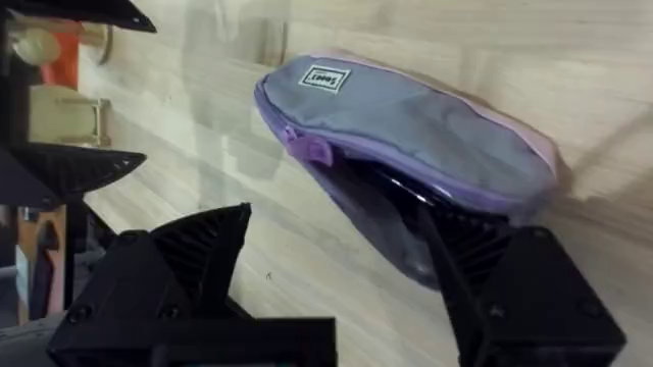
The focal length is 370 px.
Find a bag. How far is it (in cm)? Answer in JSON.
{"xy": [380, 132], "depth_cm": 21.1}
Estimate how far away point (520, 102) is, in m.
0.243
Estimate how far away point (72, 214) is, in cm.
132.1
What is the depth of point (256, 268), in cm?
43.4
